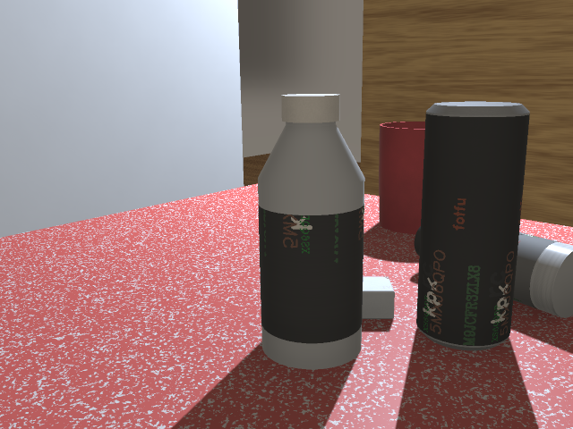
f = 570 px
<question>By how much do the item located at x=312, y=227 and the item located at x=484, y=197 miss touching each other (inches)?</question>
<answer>1.4</answer>
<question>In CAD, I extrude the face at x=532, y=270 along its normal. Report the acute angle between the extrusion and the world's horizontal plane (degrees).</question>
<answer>22</answer>
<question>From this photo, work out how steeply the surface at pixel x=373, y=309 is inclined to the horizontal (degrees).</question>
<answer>90</answer>
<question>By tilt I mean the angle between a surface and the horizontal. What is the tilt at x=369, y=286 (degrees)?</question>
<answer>0</answer>
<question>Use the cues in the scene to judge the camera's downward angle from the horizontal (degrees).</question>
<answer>14</answer>
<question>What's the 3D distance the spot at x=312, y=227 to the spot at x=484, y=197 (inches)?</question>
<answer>3.6</answer>
